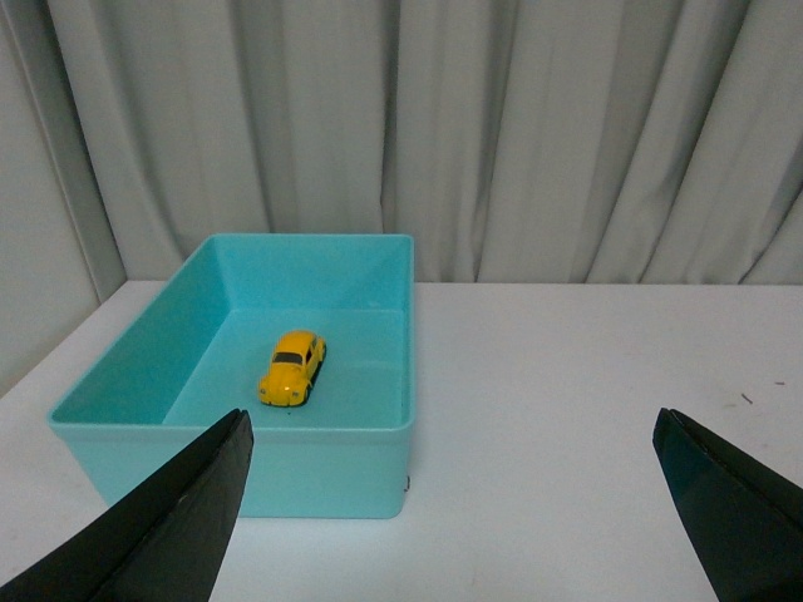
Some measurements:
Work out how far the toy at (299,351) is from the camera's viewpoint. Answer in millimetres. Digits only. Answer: 469
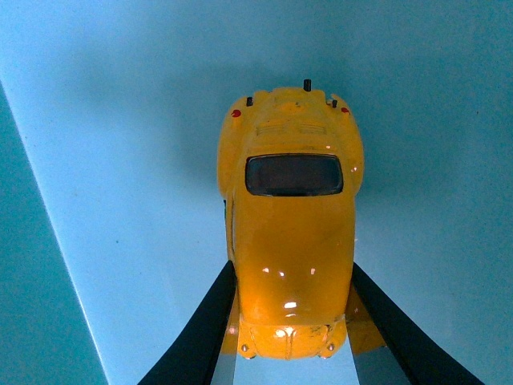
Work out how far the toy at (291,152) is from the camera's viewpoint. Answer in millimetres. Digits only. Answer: 87
